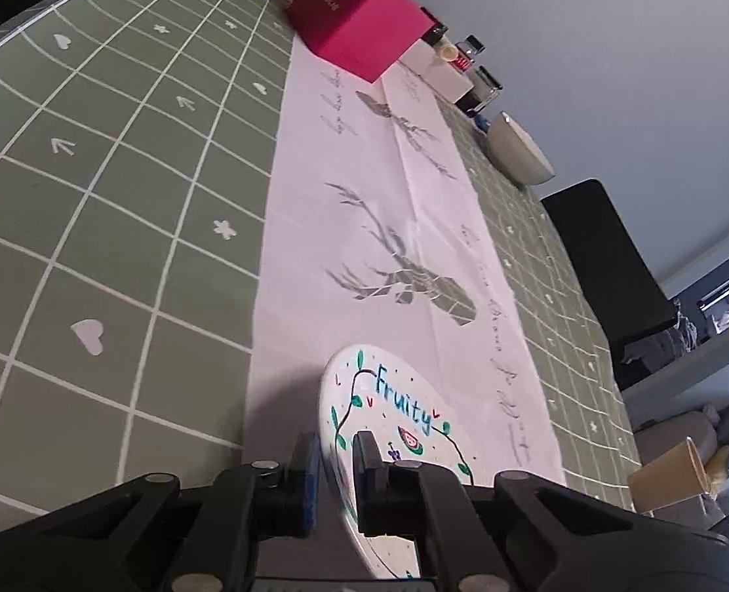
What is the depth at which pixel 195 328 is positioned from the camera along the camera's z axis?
0.21 meters

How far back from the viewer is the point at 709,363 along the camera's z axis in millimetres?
2076

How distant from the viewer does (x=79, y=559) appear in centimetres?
5.6

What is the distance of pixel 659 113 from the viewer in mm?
1006

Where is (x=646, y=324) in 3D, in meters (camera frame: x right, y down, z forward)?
(0.452, 0.040, 0.692)

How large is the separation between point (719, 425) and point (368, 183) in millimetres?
3051

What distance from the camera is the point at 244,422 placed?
0.20 m

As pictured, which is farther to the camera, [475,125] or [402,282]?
[475,125]

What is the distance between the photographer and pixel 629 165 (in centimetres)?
112.8

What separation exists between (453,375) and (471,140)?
59.6 cm

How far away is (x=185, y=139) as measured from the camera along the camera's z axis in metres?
0.28

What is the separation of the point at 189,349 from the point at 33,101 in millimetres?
164

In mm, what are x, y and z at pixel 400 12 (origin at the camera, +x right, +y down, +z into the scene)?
(47, -342, 519)

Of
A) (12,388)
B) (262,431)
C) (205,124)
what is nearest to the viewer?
(12,388)

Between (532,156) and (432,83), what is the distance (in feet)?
0.78

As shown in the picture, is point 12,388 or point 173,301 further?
point 173,301

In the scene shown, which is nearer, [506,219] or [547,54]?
[506,219]

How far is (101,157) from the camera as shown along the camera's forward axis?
219 millimetres

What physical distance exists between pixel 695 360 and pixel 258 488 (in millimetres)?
2724

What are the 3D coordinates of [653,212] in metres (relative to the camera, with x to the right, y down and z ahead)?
(0.847, -0.254, 1.245)

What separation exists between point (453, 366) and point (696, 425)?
2.67 meters

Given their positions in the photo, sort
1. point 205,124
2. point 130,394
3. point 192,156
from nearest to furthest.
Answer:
point 130,394 < point 192,156 < point 205,124

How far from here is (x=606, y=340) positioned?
27.73 inches
